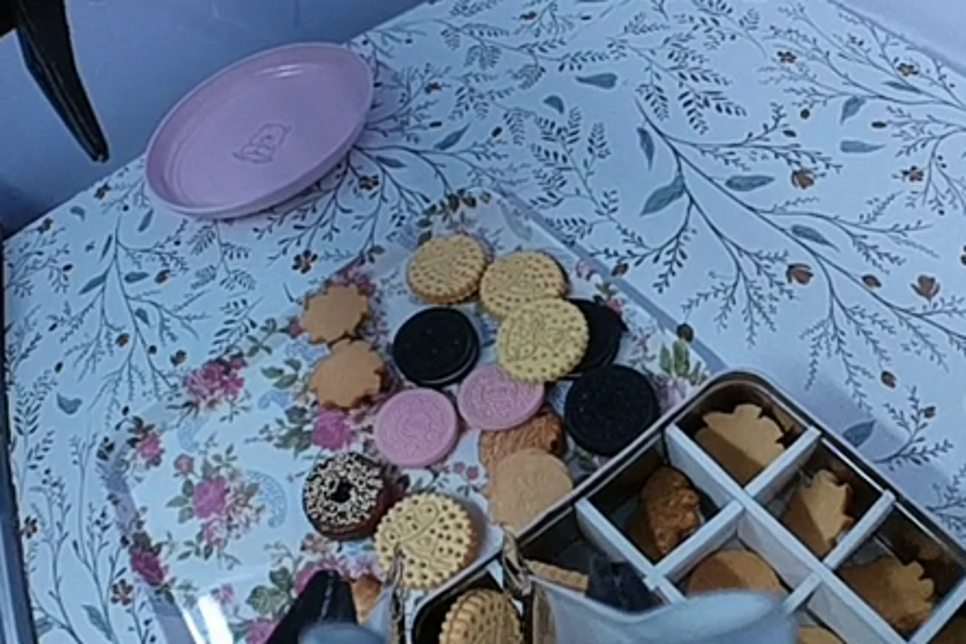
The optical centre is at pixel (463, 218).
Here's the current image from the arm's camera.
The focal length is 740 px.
Question: In cm, what are the coordinates of the tan cookie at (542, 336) in a camera-aligned frame (x forward, y left, z up) whose origin is the gripper's fingertip point?
Answer: (27.4, -3.9, -0.7)

